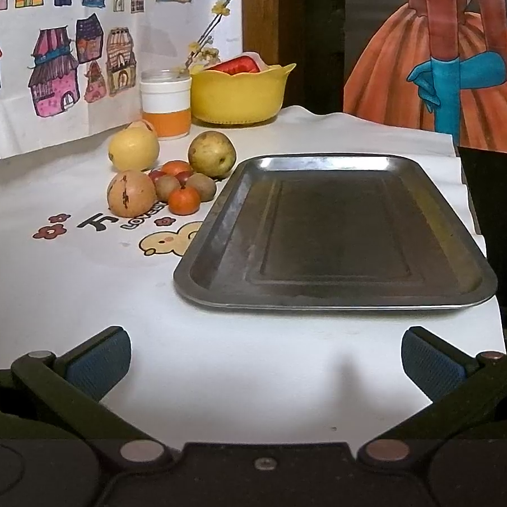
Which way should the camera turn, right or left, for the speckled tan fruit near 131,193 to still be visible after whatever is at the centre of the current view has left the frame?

Left.

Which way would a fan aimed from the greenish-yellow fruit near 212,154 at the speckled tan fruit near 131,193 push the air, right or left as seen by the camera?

Left.

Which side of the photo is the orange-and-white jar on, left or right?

Left.

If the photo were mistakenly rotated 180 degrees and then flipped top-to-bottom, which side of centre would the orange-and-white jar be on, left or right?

Right.

